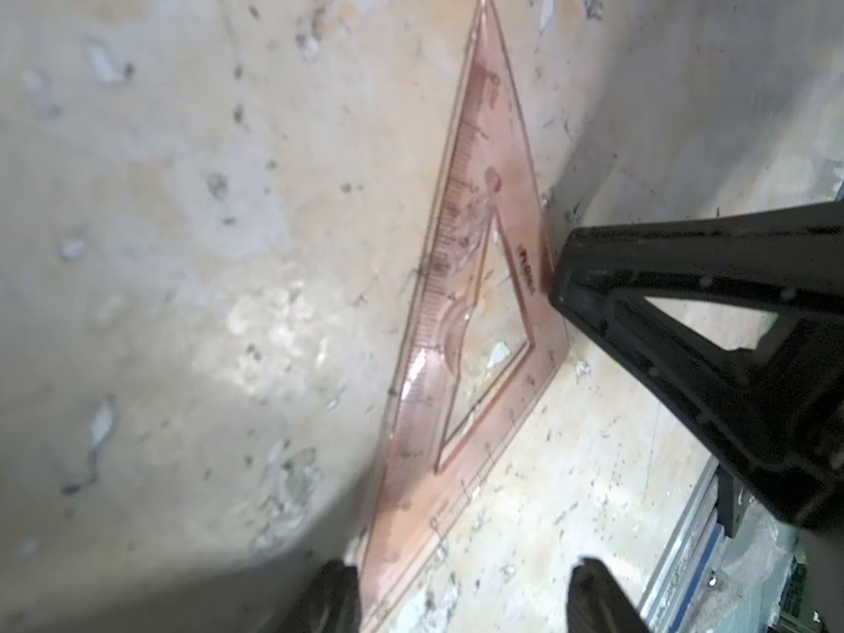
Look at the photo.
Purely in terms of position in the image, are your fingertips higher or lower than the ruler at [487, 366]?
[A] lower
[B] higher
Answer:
[A] lower
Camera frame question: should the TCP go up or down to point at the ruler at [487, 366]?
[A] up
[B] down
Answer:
[A] up
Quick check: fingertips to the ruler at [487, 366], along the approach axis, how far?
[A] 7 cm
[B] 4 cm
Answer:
[B] 4 cm
